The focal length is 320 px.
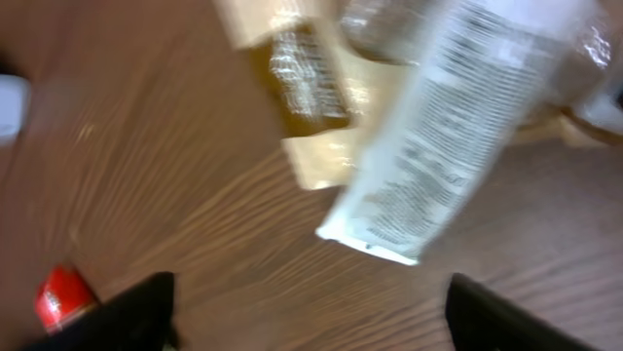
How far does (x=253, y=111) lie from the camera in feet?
0.815

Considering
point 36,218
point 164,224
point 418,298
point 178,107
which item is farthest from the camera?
point 36,218

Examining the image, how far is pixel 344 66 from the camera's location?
18.6cm

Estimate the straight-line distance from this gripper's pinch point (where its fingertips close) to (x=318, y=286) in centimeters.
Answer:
19.9

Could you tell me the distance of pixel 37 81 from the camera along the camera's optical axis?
1.117ft

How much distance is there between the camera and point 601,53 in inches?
5.98

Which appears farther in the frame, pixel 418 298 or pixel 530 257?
pixel 418 298

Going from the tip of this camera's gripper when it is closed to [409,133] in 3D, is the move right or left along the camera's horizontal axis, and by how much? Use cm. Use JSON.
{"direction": "right", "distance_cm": 5.3}

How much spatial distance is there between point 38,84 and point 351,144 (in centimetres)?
35.8

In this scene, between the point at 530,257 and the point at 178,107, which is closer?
the point at 530,257

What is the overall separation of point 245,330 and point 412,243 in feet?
0.756

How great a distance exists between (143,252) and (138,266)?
0.094 feet

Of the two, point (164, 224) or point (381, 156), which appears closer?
point (381, 156)

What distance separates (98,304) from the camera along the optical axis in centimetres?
45.1

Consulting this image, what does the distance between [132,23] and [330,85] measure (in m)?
0.192

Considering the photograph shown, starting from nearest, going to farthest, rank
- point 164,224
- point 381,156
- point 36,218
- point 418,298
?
point 381,156, point 418,298, point 164,224, point 36,218

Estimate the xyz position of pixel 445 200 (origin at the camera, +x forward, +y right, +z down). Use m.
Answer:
(0.171, 0.074, 0.014)

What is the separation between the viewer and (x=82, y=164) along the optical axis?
35.9 cm

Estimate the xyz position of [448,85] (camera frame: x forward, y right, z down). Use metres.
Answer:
(0.143, 0.063, -0.040)

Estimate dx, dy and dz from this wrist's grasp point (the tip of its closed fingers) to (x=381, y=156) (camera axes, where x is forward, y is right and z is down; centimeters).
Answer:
(9.4, 4.3, -4.5)

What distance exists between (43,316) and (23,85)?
1.030ft

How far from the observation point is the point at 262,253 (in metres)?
0.296

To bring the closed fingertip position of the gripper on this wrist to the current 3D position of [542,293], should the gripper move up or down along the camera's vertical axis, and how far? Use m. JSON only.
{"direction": "down", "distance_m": 0.045}

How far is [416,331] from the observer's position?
0.846 ft

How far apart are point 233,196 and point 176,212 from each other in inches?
3.12

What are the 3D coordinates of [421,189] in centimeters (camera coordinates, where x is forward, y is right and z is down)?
(17.7, 6.4, 0.9)

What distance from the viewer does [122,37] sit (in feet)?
0.903
